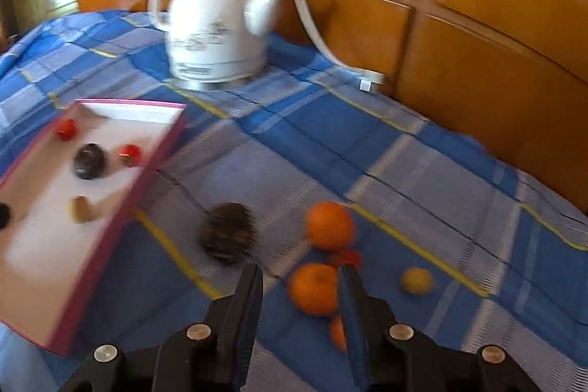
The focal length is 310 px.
Query: Give the depth of the dark rough fruit at x=228, y=229 relative to the camera. Answer in cm.
Result: 24 centimetres.
Query: Find the true width of the dark rough fruit at x=228, y=229. Answer in cm.
Result: 4 centimetres.
Query: Is the blue checked cloth at x=530, y=280 farther from the camera than the white kettle at x=216, y=23, or is it the other way around?
Result: The white kettle.
